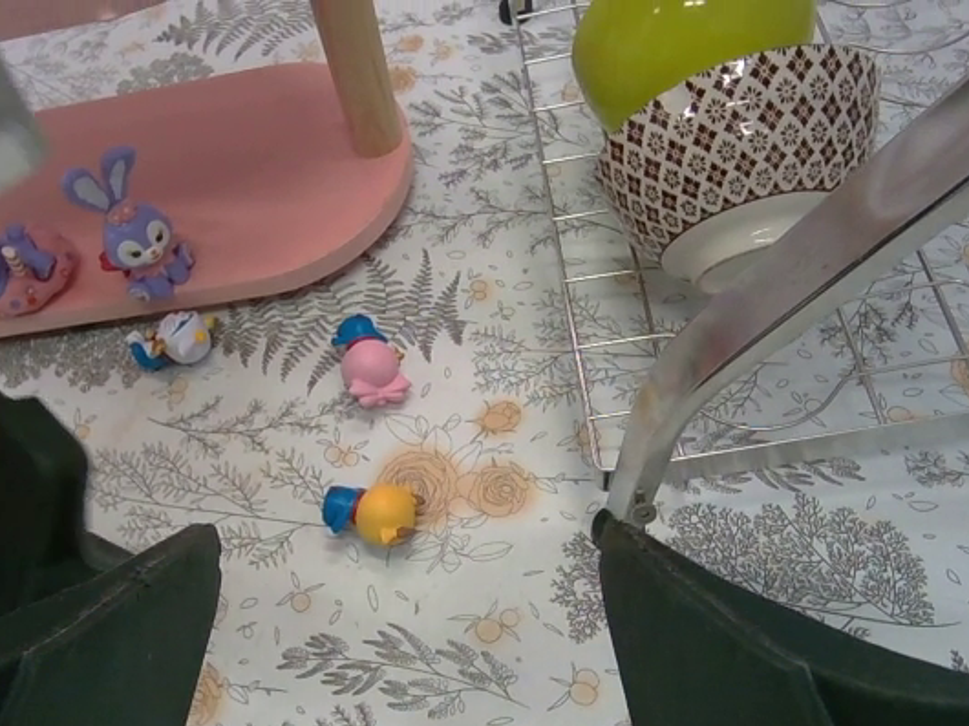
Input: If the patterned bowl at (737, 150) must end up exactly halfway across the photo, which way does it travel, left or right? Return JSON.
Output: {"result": "left"}
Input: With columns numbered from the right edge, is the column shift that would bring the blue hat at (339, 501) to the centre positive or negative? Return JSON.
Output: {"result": "negative"}
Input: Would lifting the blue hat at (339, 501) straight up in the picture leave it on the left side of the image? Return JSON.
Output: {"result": "yes"}
